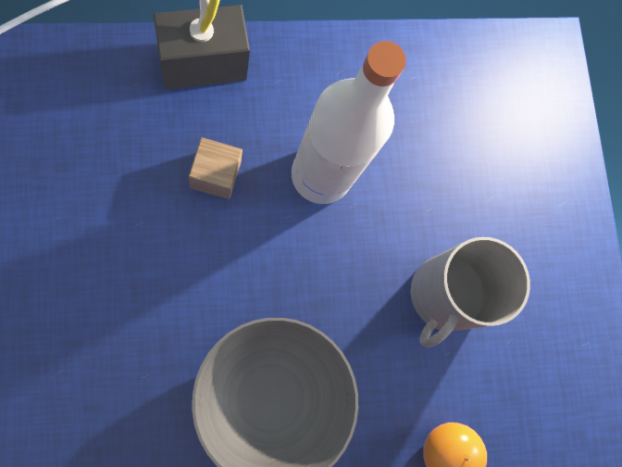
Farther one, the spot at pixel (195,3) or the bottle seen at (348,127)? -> The spot at pixel (195,3).
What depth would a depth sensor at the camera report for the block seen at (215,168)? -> Roughly 27.9 in.
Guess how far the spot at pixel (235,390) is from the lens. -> Roughly 27.8 in.
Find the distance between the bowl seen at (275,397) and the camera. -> Roughly 28.1 in.
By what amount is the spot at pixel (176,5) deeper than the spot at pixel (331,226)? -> Roughly 31.6 in.
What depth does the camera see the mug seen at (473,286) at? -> Roughly 30.5 in.
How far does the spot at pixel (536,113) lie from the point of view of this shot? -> Roughly 33.0 in.
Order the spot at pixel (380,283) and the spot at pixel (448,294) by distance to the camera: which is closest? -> The spot at pixel (448,294).
